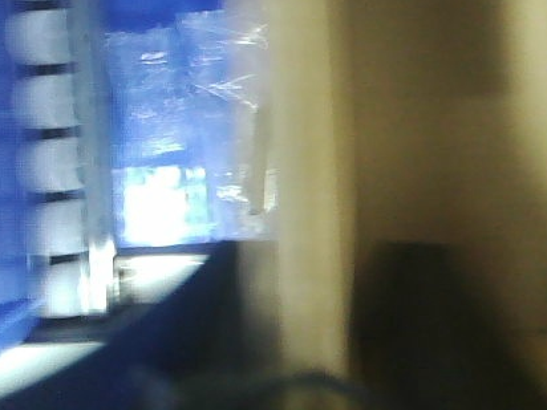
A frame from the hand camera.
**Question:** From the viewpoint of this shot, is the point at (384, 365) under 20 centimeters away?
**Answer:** Yes.

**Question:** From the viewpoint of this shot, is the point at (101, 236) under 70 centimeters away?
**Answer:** Yes.

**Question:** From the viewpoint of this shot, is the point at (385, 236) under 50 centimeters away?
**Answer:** Yes.

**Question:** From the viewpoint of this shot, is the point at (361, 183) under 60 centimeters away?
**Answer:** Yes.

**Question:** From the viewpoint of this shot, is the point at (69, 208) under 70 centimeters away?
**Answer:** Yes.

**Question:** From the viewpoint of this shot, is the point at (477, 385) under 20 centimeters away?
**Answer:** Yes.

